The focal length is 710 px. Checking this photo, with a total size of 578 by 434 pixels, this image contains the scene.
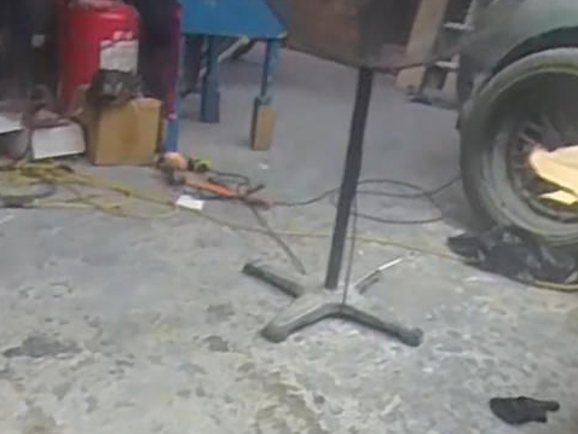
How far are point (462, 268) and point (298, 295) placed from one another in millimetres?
660

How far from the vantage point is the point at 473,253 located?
230.2cm

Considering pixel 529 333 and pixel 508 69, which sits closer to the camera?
pixel 529 333

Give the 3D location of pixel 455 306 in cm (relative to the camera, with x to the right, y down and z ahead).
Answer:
(46.2, 24.9, 195.6)

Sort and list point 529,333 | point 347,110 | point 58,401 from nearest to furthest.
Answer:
point 58,401 → point 529,333 → point 347,110

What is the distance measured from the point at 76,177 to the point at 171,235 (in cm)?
59.9

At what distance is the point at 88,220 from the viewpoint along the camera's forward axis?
218.5 centimetres

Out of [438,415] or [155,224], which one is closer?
[438,415]

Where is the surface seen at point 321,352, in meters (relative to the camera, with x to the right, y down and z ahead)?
(0.074, 0.314, 1.634)

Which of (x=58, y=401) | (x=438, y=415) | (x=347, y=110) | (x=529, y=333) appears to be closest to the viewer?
(x=58, y=401)

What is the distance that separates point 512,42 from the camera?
2485mm

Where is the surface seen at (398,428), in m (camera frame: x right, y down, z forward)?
(0.218, 0.421, 1.401)

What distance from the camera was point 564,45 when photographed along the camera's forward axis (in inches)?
95.64

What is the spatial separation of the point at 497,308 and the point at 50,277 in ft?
3.972

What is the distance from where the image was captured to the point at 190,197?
2512mm

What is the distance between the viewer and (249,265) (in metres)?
2.004

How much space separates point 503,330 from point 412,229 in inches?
25.94

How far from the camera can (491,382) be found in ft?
5.350

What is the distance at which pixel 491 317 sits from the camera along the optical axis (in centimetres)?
190.5

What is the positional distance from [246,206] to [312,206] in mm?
247

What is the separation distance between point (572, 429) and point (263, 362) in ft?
2.226

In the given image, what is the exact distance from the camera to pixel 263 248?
2178mm

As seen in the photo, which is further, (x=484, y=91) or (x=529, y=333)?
(x=484, y=91)
